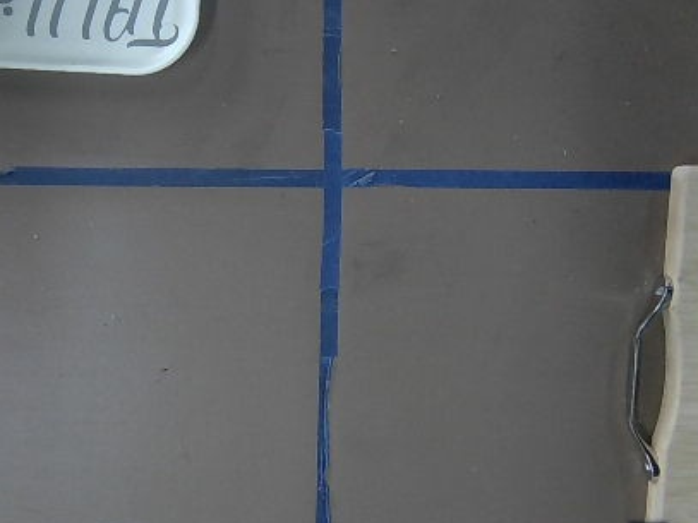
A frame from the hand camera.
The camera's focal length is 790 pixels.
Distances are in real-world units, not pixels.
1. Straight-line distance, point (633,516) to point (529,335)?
The straight-line distance between point (633,516) and point (529,335) is 12.9 cm.
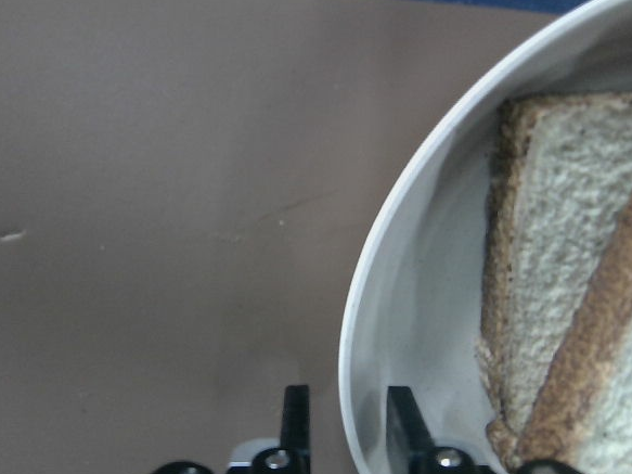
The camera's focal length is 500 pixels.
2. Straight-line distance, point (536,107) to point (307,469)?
The straight-line distance between point (536,107) and point (307,469) is 10.8 cm.
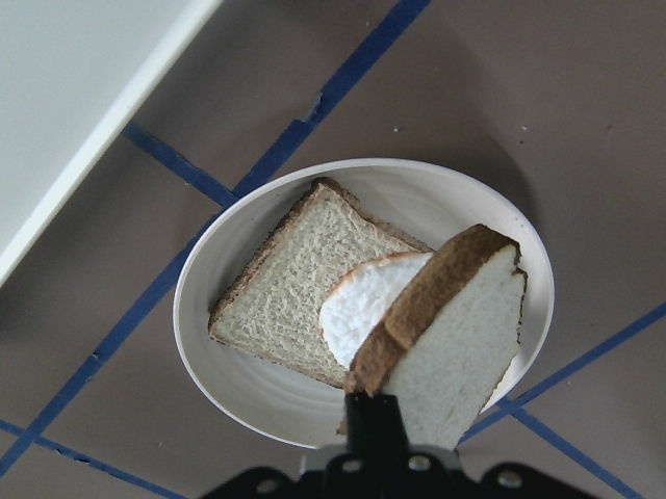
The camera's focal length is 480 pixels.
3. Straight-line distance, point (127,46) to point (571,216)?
The straight-line distance between point (127,46) and point (571,216) is 22.8 cm.
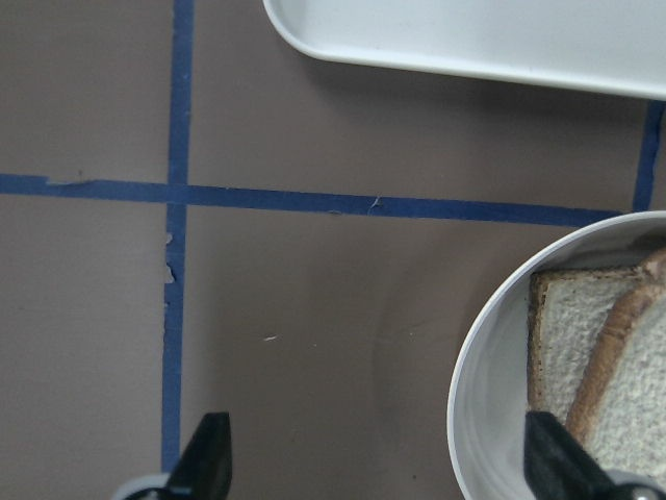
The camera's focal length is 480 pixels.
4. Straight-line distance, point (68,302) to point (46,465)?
The straight-line distance between point (68,302) and point (46,465) is 8.2 cm.
